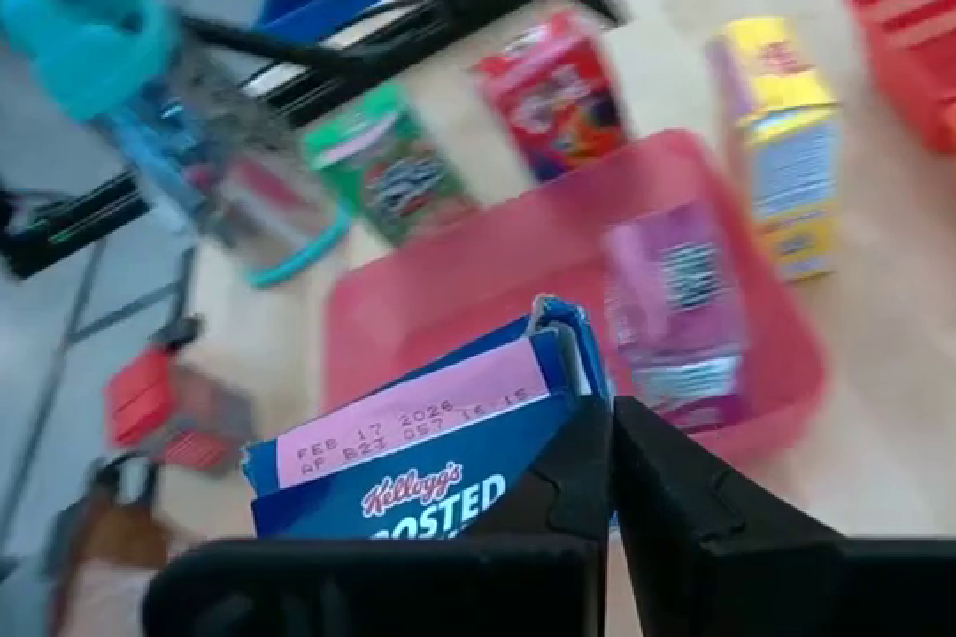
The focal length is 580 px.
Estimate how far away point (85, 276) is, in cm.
237.1
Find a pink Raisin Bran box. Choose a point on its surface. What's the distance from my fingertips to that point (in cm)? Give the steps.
Where the fingertips would meet: at (604, 419), depth: about 10.9 cm
Pink Raisin Bran box: at (675, 310), depth: about 21.1 cm
Ahead = object depth - fingertip depth = 21.1 - 10.9 = 10.2 cm
Right of the fingertips: about 3.6 cm
Down from the fingertips: about -2.3 cm
Straight-line distance = sqrt(ahead^2 + right^2 + down^2) = sqrt(10.2^2 + 3.6^2 + (-2.3)^2) = 11.1 cm
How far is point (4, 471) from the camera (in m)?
1.881
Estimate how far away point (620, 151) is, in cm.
33.9
